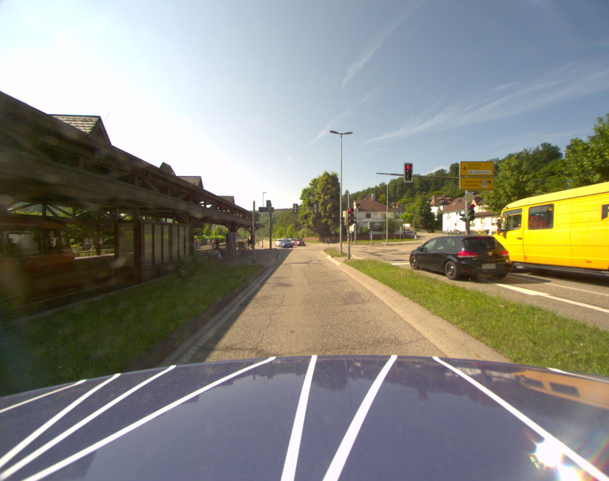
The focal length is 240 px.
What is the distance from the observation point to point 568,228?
6.33 metres

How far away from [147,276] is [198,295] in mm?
3504

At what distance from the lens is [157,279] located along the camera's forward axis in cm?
932

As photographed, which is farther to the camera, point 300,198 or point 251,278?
point 300,198

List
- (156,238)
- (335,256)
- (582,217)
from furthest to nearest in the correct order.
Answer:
1. (335,256)
2. (156,238)
3. (582,217)

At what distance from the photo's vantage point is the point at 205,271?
11013 mm

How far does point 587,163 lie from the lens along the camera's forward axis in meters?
12.5

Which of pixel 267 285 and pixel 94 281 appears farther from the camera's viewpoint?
pixel 94 281

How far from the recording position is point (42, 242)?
1398 centimetres

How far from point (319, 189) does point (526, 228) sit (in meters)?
53.4

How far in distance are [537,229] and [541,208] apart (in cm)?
79

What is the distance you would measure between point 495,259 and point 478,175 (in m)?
11.7

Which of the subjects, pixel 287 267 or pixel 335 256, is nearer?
pixel 287 267

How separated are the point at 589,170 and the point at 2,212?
25.8m

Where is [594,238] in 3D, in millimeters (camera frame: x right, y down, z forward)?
(7443, -57, 5702)

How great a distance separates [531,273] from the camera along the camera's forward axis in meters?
8.63

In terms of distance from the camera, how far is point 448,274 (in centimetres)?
749

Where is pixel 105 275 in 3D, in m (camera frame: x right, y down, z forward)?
(-12.19, 2.13, 15.14)

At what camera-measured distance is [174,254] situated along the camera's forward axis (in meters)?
10.7

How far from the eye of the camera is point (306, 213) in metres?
57.5

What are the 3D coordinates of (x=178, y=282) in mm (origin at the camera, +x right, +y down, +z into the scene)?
(-4590, 1523, 8912)

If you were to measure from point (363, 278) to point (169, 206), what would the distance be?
7.69 m

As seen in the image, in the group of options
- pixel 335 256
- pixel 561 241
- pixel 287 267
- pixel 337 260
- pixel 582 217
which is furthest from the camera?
pixel 335 256
